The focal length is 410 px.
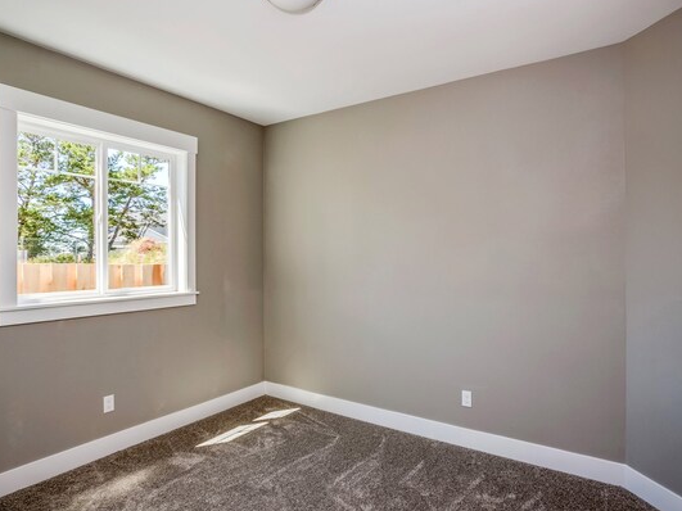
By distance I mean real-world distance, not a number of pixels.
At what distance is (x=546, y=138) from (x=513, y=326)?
4.16 feet

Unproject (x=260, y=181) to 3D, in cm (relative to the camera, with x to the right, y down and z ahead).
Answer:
(-81, -73, 406)

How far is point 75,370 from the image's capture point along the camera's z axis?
2.67 metres

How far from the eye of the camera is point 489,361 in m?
2.86

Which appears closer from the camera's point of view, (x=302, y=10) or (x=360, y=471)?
(x=302, y=10)

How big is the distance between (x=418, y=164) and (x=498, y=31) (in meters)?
1.05

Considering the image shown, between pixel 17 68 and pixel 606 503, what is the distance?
13.7 ft

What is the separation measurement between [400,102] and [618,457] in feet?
9.30

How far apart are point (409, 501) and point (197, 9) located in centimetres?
289

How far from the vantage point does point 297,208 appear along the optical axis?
12.7ft

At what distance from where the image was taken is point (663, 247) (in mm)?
2192

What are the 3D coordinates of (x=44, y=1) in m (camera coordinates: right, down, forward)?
(-1.50, -1.28, 2.07)

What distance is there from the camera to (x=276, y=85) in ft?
10.1

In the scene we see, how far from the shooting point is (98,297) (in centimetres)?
286

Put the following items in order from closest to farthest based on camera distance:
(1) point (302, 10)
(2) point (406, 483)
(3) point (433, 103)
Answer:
(1) point (302, 10) → (2) point (406, 483) → (3) point (433, 103)

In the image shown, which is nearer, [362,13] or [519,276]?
[362,13]

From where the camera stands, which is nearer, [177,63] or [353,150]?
[177,63]

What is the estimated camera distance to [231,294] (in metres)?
3.77

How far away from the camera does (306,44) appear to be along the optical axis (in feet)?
8.12

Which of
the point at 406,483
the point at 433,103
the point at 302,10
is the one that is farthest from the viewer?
the point at 433,103

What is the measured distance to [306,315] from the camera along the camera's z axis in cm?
380

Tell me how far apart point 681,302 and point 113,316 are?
3.49 m

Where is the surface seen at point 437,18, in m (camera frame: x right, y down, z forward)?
(0.52, -1.27, 2.20)
